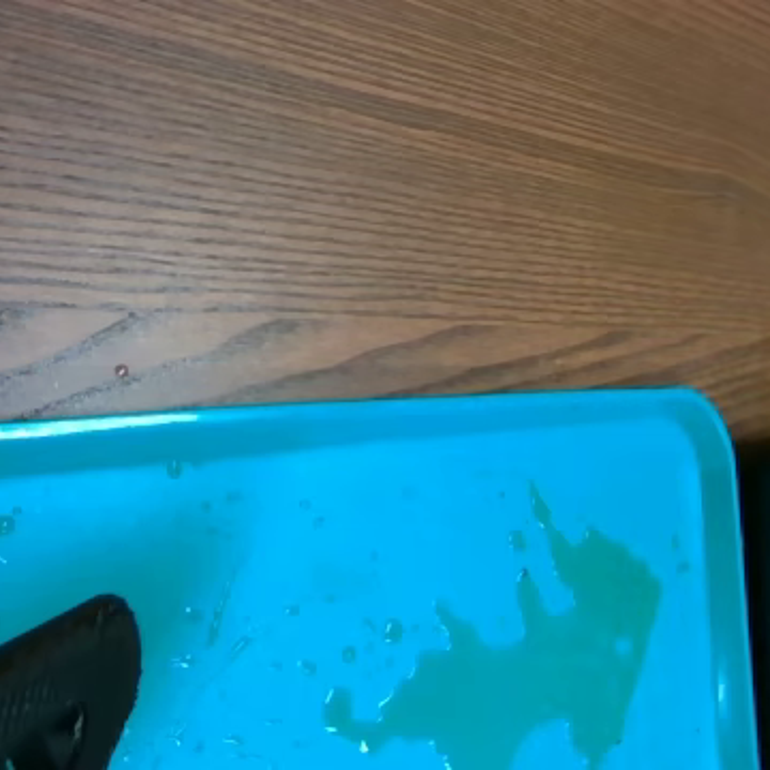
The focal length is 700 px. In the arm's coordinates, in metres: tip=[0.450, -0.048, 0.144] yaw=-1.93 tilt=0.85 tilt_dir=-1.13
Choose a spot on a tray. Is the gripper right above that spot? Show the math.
Tray: at (424, 576)
Where the gripper would land: (163, 537)
Gap right in the image ~ 0.097 m
Gap up in the image ~ -0.020 m
Image right, in the arm's axes = (cos(yaw), sin(yaw)) = (cos(-1.93), sin(-1.93)) = (-0.352, -0.936)
Image up, in the arm's axes = (-sin(yaw), cos(yaw)) = (0.936, -0.352)
Move = gap right * image right + gap up * image up = 0.097 * (-0.352, -0.936) + (-0.020) * (0.936, -0.352) = (-0.053, -0.084) m
New position = tip + move = (0.450, -0.048) + (-0.053, -0.084) = (0.397, -0.132) m
Length of the move = sqrt((-0.053)**2 + (-0.084)**2) = 0.099 m
Lined up (within 0.02 m)? 0.099 >= 0.02, so no
